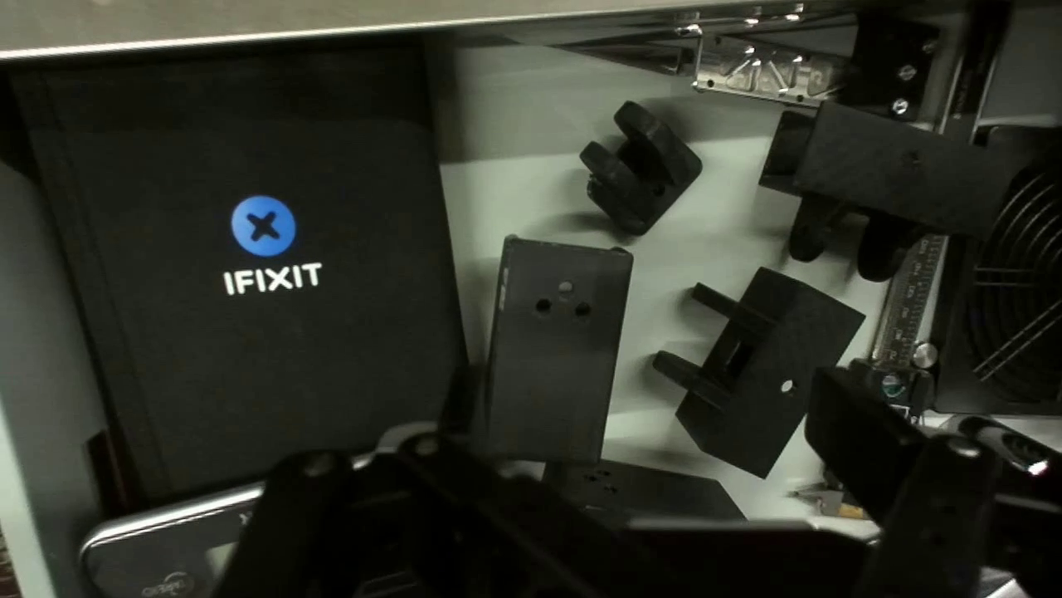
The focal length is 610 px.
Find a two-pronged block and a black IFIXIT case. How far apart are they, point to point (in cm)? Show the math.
Two-pronged block: pixel (772, 374), depth ≈ 23.6 cm
Black IFIXIT case: pixel (258, 357), depth ≈ 22.9 cm
Offset across the image ≈ 19.6 cm
Depth offset = 23.6 - 22.9 = 0.7 cm
Distance = √(offset across the image² + depth offset²) = √(19.6² + 0.7²) = 19.6 cm
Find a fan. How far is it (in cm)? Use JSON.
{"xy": [1020, 273], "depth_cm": 26.6}
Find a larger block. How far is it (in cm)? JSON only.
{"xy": [903, 170], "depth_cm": 22.1}
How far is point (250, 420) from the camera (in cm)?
23.5
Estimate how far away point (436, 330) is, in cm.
24.0
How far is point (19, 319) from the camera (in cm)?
21.2
